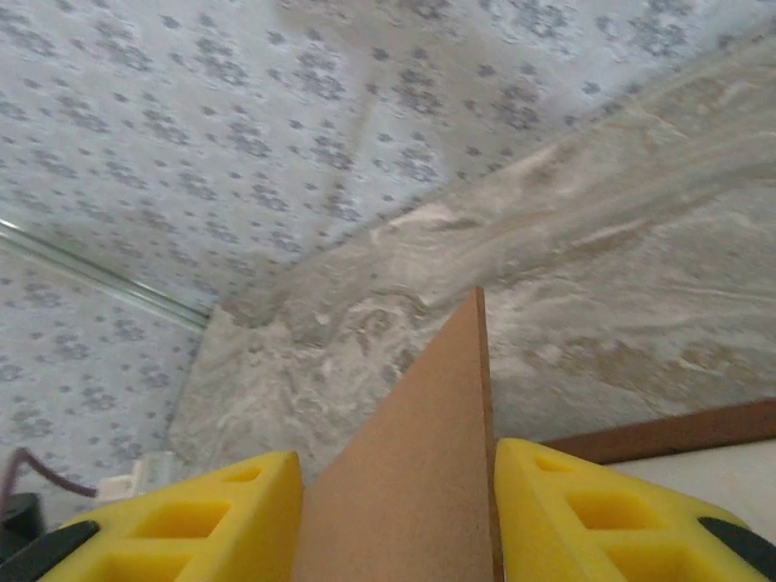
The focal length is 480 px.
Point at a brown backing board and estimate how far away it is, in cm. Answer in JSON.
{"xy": [745, 423], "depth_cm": 22.2}
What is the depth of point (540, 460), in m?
0.083
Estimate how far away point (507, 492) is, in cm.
8.1
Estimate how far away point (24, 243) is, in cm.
68.2
